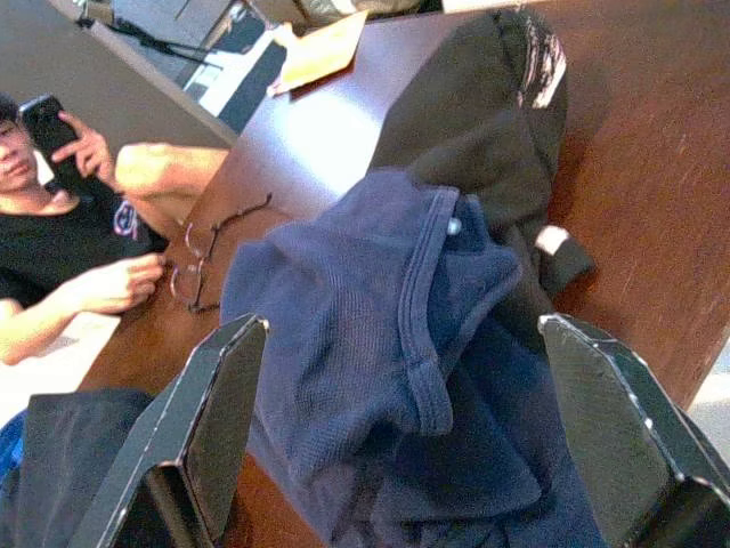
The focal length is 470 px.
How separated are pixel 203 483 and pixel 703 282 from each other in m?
0.282

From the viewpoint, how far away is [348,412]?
17.8cm

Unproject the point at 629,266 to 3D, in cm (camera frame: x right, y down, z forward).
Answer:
(16.0, -0.4, 28.4)

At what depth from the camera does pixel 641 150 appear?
0.316m

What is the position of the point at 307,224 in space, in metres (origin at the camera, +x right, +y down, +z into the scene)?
(-0.034, -0.026, 0.250)

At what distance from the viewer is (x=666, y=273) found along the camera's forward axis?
0.885ft

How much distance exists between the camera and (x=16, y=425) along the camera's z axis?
0.500 meters

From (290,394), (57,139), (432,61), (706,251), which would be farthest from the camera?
(57,139)

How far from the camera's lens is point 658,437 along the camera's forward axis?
0.220 ft

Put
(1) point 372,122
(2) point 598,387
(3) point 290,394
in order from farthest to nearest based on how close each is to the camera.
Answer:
(1) point 372,122 → (3) point 290,394 → (2) point 598,387

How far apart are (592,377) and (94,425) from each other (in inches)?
17.23

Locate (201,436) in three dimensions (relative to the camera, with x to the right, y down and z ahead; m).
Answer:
(-0.026, 0.025, 0.072)

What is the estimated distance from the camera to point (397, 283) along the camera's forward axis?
0.663ft

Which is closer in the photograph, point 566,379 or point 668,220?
point 566,379

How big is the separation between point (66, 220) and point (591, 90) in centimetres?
101.0

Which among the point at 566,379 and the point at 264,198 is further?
the point at 264,198

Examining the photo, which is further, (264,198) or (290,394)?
(264,198)

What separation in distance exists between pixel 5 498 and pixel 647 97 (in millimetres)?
628

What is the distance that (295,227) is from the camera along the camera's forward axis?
0.809ft

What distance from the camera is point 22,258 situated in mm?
899

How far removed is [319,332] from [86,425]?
0.330 m

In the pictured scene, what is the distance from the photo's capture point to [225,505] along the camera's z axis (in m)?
0.080

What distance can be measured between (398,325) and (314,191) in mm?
379
